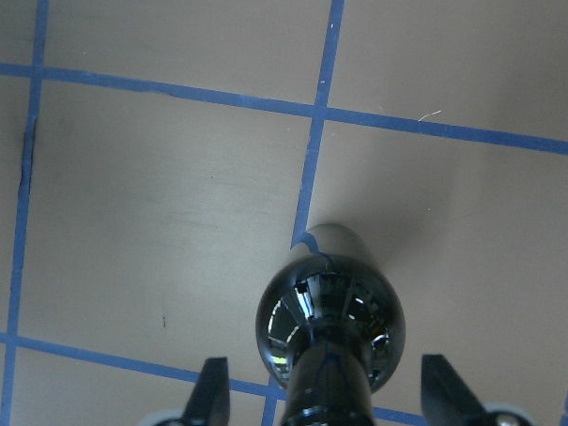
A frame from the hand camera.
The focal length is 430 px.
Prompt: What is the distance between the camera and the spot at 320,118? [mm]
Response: roughly 346 mm

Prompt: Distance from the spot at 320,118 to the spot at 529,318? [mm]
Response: roughly 232 mm

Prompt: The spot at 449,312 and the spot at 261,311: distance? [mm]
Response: roughly 209 mm

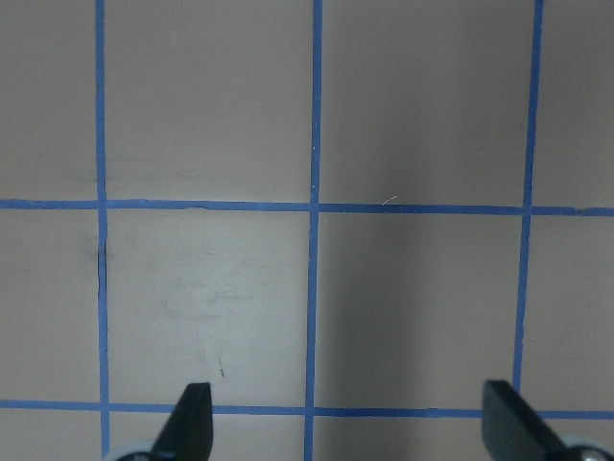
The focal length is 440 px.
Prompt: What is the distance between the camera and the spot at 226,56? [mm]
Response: roughly 492 mm

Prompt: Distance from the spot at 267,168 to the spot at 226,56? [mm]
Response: roughly 131 mm

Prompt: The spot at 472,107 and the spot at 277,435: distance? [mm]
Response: roughly 439 mm

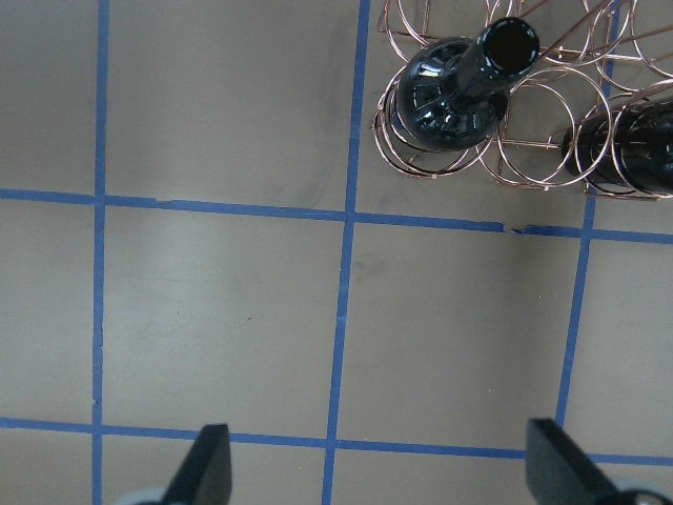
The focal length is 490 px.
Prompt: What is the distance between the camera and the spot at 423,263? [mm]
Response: roughly 486 mm

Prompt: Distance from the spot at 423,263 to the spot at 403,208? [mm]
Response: roughly 59 mm

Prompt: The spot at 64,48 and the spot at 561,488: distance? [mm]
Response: roughly 522 mm

